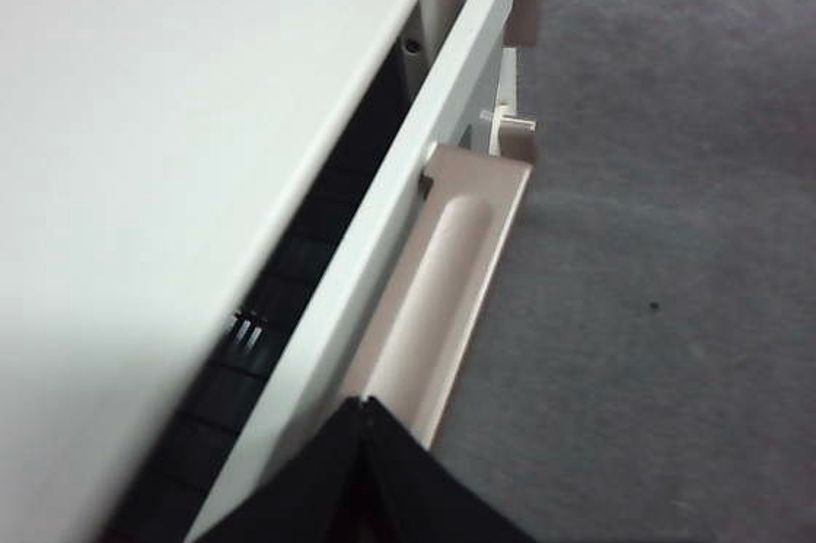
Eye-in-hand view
How far do I need to slide sideways to line up with the handle seen at (413, 347)?
Right: 1.0 centimetres.
Determine the axial distance between the fingertips and the handle seen at (413, 347).
2.0 centimetres.
In the wrist-mounted camera's frame, is an up or a down shift needed to point at the handle seen at (413, 347)?
Up.
